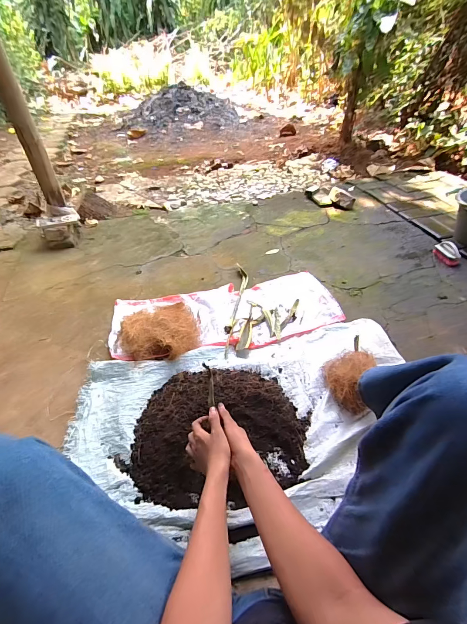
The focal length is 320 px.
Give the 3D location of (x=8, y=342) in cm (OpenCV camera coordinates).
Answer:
(-74.7, 10.0, 105.4)

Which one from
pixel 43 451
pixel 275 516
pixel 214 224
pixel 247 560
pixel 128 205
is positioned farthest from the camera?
pixel 128 205

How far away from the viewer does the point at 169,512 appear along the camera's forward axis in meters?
0.644

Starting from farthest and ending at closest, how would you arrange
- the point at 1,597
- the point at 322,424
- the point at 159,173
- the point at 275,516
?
1. the point at 159,173
2. the point at 322,424
3. the point at 275,516
4. the point at 1,597

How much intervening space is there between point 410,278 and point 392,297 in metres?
0.187

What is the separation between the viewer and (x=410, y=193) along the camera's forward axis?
6.644 feet

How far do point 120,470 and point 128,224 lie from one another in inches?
53.33

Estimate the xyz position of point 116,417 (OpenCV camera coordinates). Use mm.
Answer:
(-300, 269, 810)

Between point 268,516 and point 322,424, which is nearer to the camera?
point 268,516

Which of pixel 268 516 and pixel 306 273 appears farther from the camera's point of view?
pixel 306 273

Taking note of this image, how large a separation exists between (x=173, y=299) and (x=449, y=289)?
1082 mm

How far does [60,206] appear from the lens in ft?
5.122

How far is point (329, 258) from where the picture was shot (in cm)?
142.9

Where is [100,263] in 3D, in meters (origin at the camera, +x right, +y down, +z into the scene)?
(-0.610, -0.224, 1.456)

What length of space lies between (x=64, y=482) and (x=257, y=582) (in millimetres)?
430

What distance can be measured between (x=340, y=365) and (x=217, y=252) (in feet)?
2.722

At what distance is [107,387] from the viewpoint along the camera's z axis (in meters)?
0.881

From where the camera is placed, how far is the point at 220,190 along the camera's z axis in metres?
2.169

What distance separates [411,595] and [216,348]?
722mm

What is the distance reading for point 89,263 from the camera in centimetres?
144.9

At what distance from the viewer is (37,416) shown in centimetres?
82.9

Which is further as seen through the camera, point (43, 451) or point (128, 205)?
point (128, 205)

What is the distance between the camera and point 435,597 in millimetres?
299
